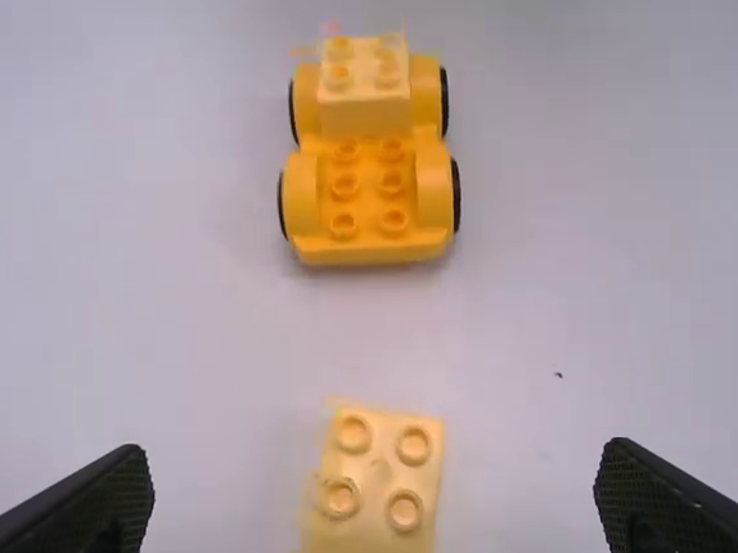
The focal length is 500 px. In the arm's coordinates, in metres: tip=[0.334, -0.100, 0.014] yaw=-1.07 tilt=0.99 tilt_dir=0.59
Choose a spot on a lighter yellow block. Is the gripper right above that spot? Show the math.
Lighter yellow block: at (365, 89)
Going straight down, the gripper lands at: (393, 495)
Gap right in the image: about -0.004 m
Gap up in the image: about 0.125 m
Image right, in the arm's axes = (cos(yaw), sin(yaw)) = (cos(-1.07), sin(-1.07)) = (0.480, -0.877)
Image up, in the arm's axes = (-sin(yaw), cos(yaw)) = (0.877, 0.480)
Move = gap right * image right + gap up * image up = -0.004 * (0.480, -0.877) + 0.125 * (0.877, 0.480) = (0.108, 0.064) m
Target = tip + move = (0.334, -0.100) + (0.108, 0.064) = (0.442, -0.036) m
Distance to move = sqrt(0.108^2 + 0.064^2) = 0.126 m
Lined up (within 0.02 m)? 0.126 >= 0.02, so no
